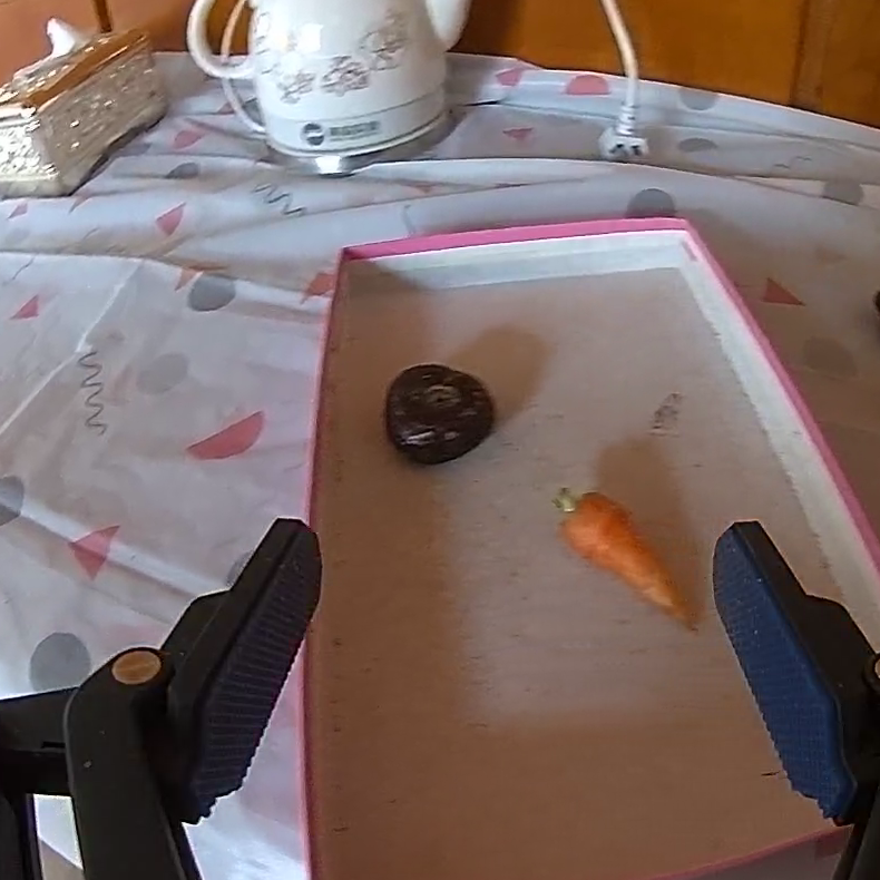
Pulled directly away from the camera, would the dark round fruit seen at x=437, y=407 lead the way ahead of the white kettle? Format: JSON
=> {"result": "no"}
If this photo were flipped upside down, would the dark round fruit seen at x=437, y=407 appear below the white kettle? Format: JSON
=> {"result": "no"}
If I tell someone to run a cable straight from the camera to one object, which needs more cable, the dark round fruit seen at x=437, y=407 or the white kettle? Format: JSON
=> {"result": "the white kettle"}
